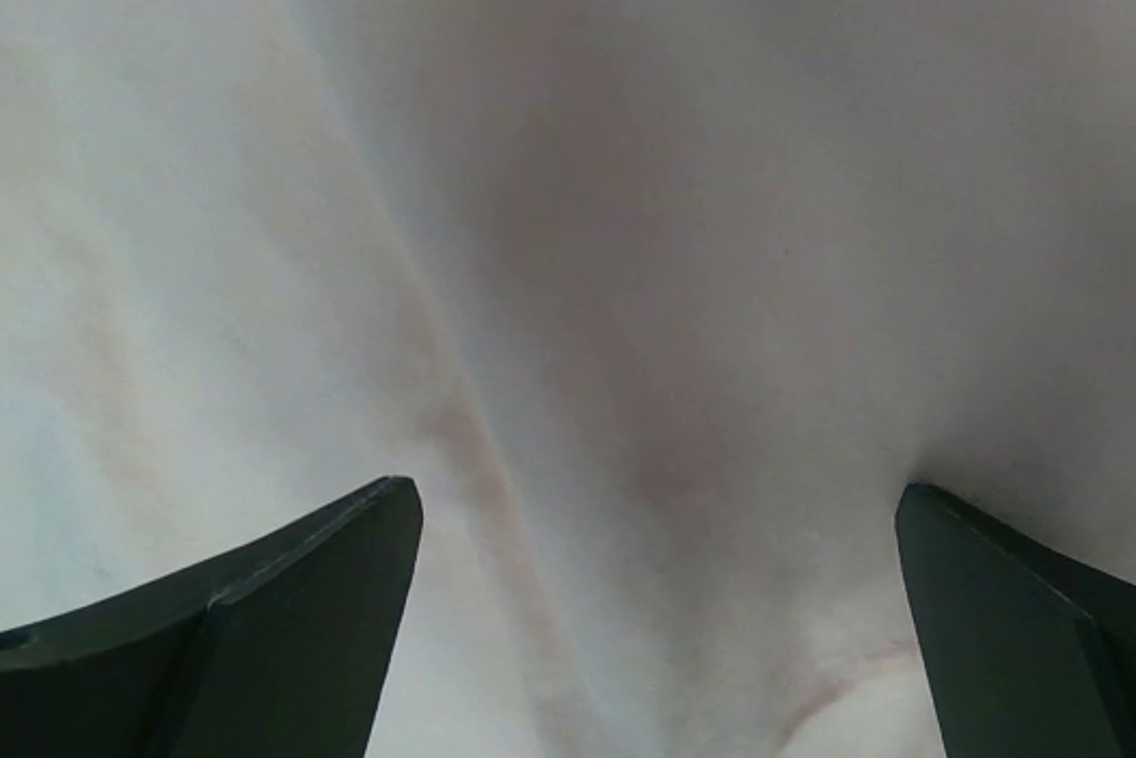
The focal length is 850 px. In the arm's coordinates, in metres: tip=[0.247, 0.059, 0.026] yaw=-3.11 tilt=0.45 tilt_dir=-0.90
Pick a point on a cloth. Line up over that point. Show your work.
Cloth: at (677, 217)
Where the gripper would land: (668, 469)
Offset right in the image ≈ 0.002 m
Offset up in the image ≈ 0.049 m
Image right, in the arm's axes = (cos(yaw), sin(yaw)) = (cos(-3.11), sin(-3.11)) = (-1.000, -0.032)
Image up, in the arm's axes = (-sin(yaw), cos(yaw)) = (0.032, -1.000)
Move = offset right * image right + offset up * image up = 0.002 * (-1.000, -0.032) + 0.049 * (0.032, -1.000) = (0.000, -0.049) m
New position = tip + move = (0.247, 0.059) + (0.000, -0.049) = (0.247, 0.010) m
Distance to move = sqrt(0.000^2 + (-0.049)^2) = 0.049 m
Lined up to begin with (within 0.02 m)? 0.049 >= 0.02, so no
